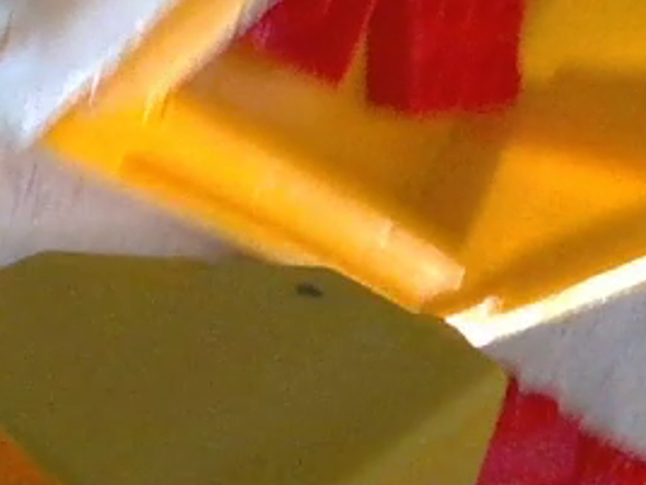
Prompt: Say which is nearer to the lens: the yellow-orange brick near <194, 437> or the point at <468, 194>.
Response: yellow-orange brick near <194, 437>

Prompt: From this vantage point, how far off is the point at <54, 223> in cm? Digits only.
Response: 21.1

Prompt: Report the depth value at the point at <345, 196>. (in cm) Digits only.
Response: 19.9

Prompt: Judging by depth only, is the point at <203, 215> nearer to the viewer than the point at <249, 66>?
Response: Yes

Prompt: what depth is the point at <222, 223> at
(in cm) Digits only.
Response: 19.6

Prompt: Are the camera and the point at <413, 3> separated by more than 10 centimetres?
Response: Yes

